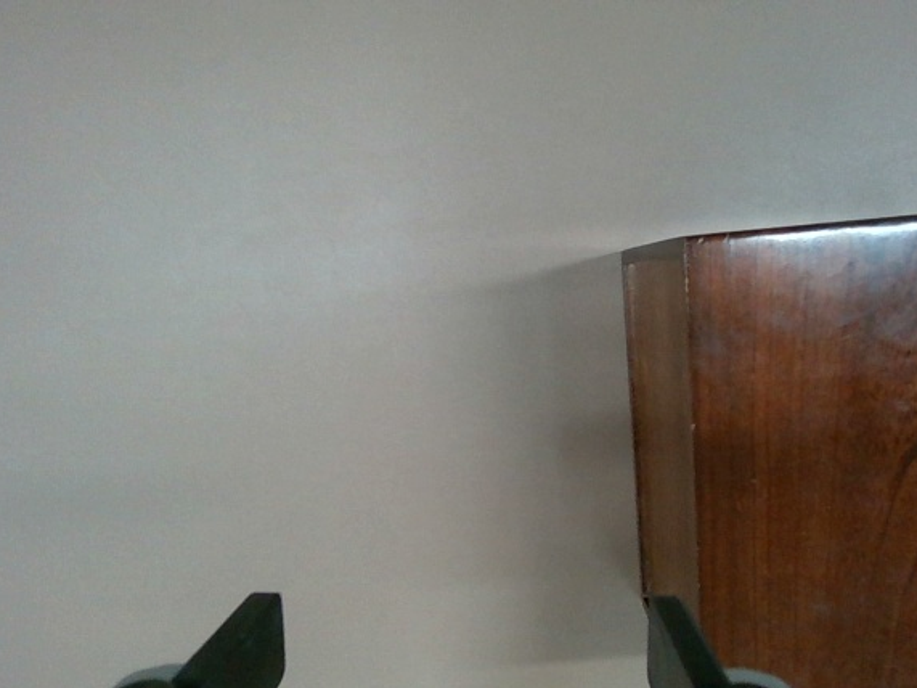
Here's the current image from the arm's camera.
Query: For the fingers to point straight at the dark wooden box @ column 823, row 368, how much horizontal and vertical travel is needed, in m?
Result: right 0.202, up 0.058
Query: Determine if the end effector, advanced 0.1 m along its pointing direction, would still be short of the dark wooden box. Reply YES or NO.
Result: YES
